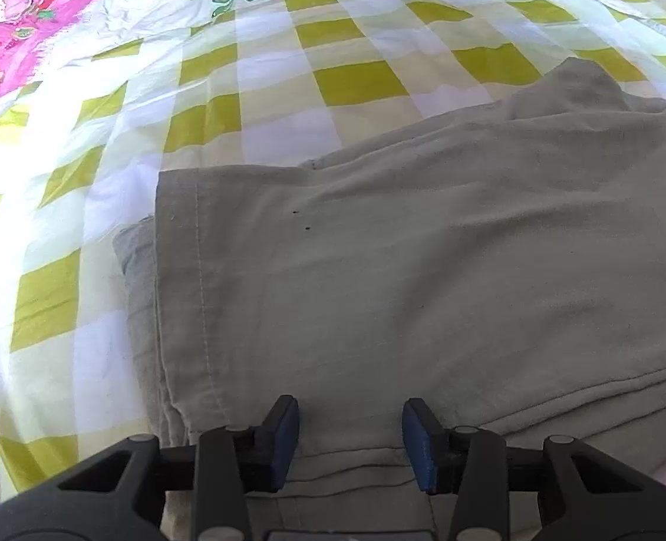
Input: The point at x=480, y=198 — depth? In centimeters, please. No need to be exact.
Output: 20
Input: how far away is the point at x=249, y=187 from the camera in this shot
In centimeters, please. No need to be exact.
Output: 20
Input: which is nearer, the point at x=164, y=355 or the point at x=41, y=314
Output: point at x=164, y=355
